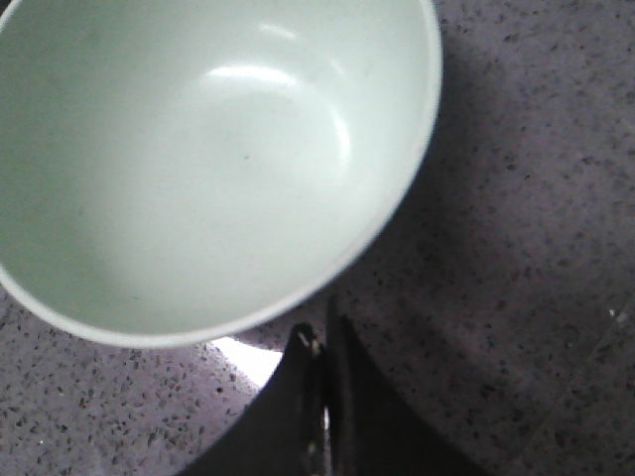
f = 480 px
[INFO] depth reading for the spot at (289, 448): 6.7cm
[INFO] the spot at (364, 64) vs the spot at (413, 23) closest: the spot at (413, 23)
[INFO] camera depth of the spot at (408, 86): 12.7cm
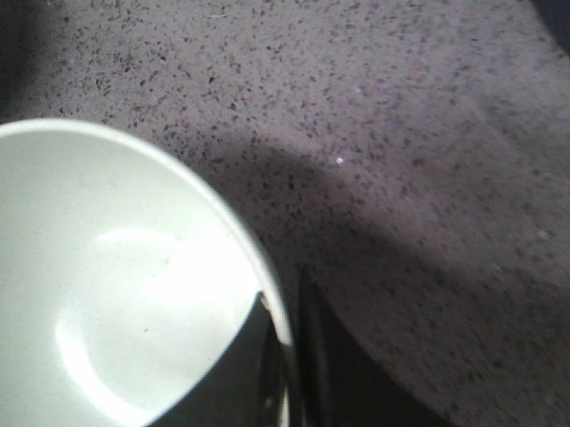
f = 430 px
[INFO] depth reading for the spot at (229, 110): 18.8cm
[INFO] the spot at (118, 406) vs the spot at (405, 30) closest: the spot at (118, 406)
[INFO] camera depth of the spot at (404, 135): 17.2cm
